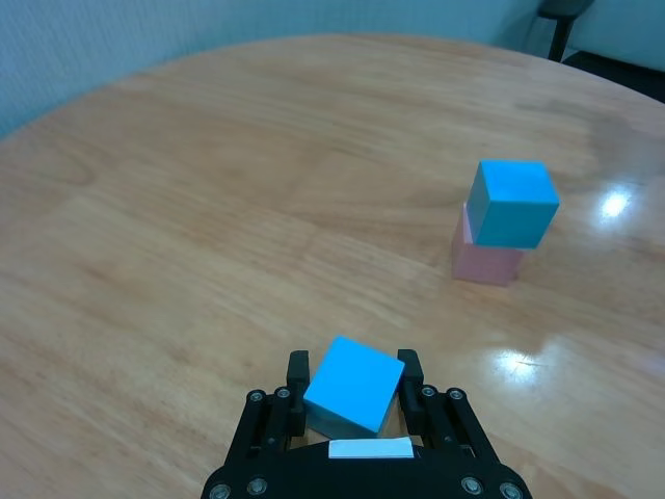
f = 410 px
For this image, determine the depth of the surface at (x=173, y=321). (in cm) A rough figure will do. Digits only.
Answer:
21
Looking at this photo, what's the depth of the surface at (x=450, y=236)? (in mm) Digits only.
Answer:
245
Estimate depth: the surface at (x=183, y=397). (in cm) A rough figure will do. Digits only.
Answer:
18
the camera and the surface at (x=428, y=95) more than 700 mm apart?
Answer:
No.
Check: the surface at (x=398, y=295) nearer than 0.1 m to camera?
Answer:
No.
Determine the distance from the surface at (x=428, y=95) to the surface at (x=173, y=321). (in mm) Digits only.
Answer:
282
